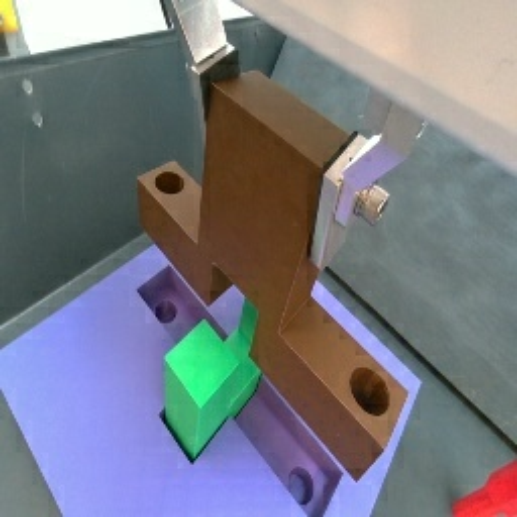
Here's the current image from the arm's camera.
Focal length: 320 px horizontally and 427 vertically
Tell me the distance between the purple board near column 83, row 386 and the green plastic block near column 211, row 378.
~98 mm

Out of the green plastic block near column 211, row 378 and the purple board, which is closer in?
the green plastic block

